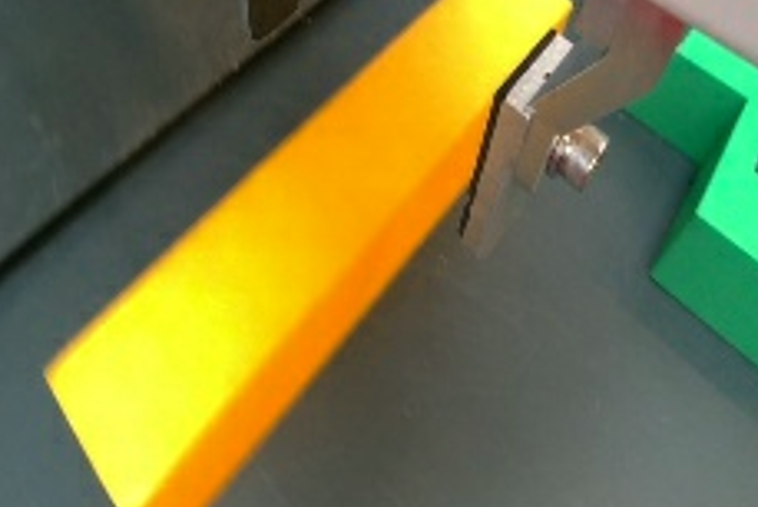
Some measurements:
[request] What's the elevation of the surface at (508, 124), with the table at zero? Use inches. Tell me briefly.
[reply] The surface at (508, 124) is 3.1 in above the table.
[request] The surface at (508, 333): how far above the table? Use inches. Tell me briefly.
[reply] The surface at (508, 333) is 0.0 in above the table.
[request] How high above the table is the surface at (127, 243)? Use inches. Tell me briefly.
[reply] Measured up from the table, the surface at (127, 243) is at 0.0 in.
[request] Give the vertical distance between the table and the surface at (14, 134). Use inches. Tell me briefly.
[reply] Relative to the table, the height of the surface at (14, 134) is 1.1 in.
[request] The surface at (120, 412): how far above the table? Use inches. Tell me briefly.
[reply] Measured up from the table, the surface at (120, 412) is at 1.4 in.
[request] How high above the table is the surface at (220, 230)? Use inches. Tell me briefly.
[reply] Measured up from the table, the surface at (220, 230) is at 1.4 in.
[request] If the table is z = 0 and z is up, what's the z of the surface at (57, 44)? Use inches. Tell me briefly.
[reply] Relative to the table, the height of the surface at (57, 44) is 1.4 in.
